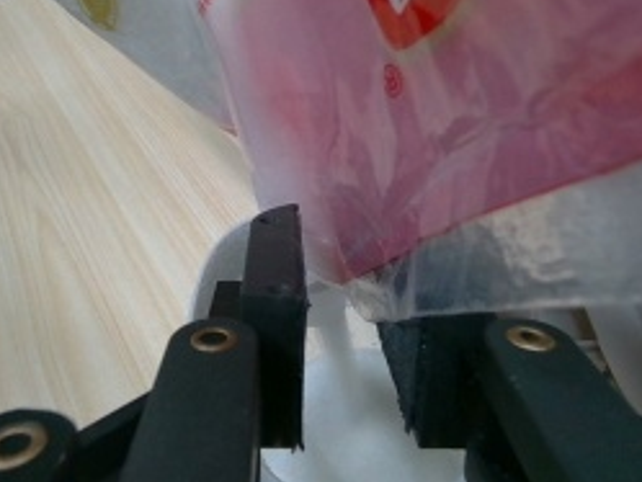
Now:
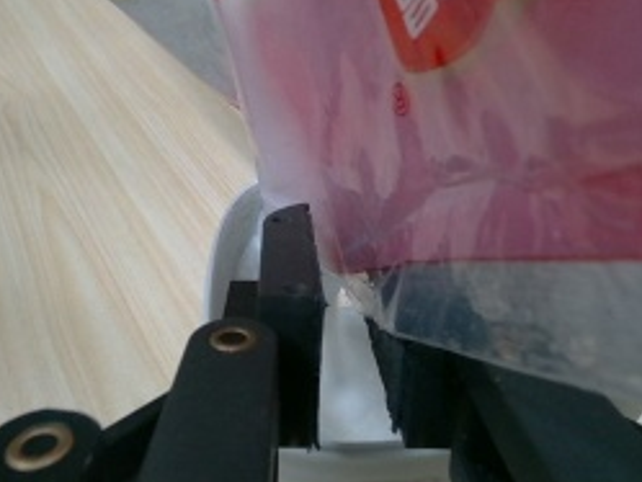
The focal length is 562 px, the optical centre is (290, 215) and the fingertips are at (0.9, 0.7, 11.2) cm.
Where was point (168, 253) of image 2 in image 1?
[163, 278]
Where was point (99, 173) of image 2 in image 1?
[96, 195]
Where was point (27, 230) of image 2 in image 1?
[21, 250]
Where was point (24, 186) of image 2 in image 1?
[21, 206]
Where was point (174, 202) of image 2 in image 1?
[169, 224]
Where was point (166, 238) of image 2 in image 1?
[161, 261]
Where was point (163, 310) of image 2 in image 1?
[156, 338]
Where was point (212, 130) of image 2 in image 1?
[209, 151]
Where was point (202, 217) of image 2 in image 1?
[197, 241]
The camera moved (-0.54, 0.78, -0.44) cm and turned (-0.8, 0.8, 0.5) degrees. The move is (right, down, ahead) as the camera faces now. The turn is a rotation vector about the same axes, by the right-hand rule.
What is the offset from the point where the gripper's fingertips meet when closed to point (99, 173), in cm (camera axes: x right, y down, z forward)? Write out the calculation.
Same point in image 1: (96, 195)
Lens distortion: small, but the parallax is too slight for a reliable depth
Estimated depth ≈ 31.3 cm
Right of the camera = (x - centre x) * depth / focal length = (99 - 290) * 31.3 / 562 = -10.6 cm
Down from the camera = (y - centre y) * depth / focal length = (173 - 215) * 31.3 / 562 = -2.3 cm
Offset = (right, down, depth) - fingertips = (-10.6, -2.3, 31.3) - (0.9, 0.7, 11.2) = (-11.5, -3.0, 20.1) cm
Between the fingers? no
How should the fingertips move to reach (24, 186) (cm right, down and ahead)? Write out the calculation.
Same point in image 1: (21, 206)
Lens distortion: small
With the camera's turn undone = (21, 206) rotated by (0.8, -0.8, -0.5) degrees = (11, 200)
Shift in y = 200 - 186 = 14 px
Pixels from centre = 200 - 215 = -15 px
Depth = (focal length * move down - pixels from centre * move ahead) / shift = (562 * 0.78 - (-15) * (-0.44)) / 14 = (438.36 - 6.6) / 14 = 431.76 / 14 = 30.8 cm
Right of the camera = (x - centre x) * depth / focal length = (24 - 290) * 30.8 / 562 = -14.6 cm
Down from the camera = (y - centre y) * depth / focal length = (186 - 215) * 30.8 / 562 = -1.6 cm
Offset = (right, down, depth) - fingertips = (-14.6, -1.6, 30.8) - (0.9, 0.7, 11.2) = (-15.5, -2.3, 19.6) cm
Between the fingers? no
